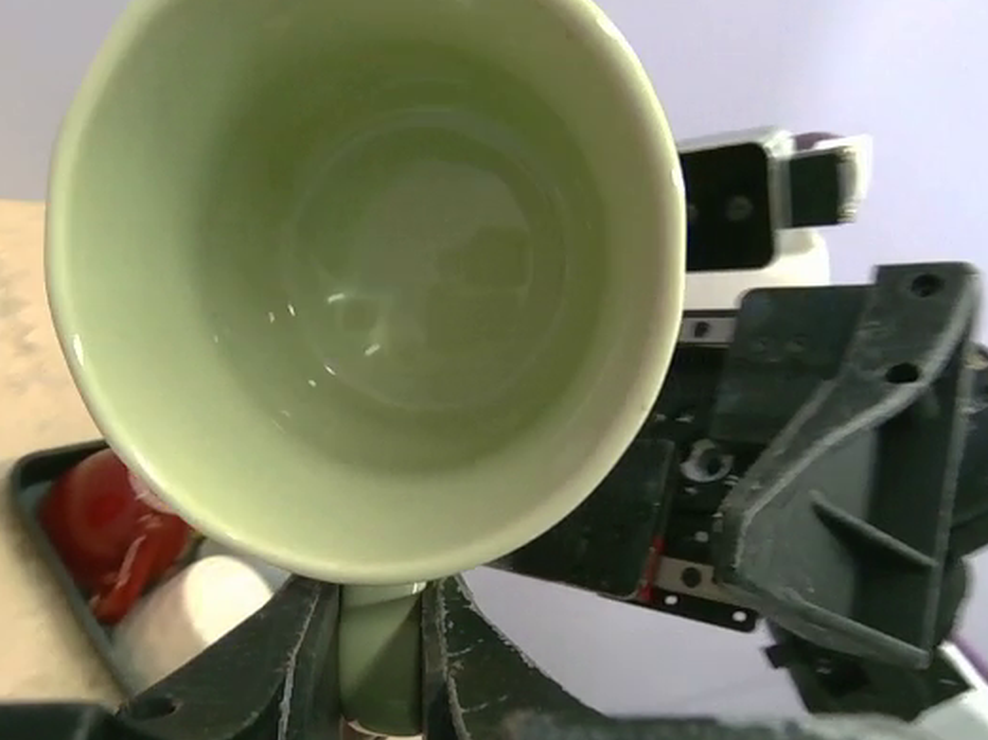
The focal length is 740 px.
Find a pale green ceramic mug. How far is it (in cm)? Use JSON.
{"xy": [366, 216], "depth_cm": 15.8}
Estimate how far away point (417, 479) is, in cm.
13.5
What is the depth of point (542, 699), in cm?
7.6
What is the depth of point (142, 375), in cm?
11.7
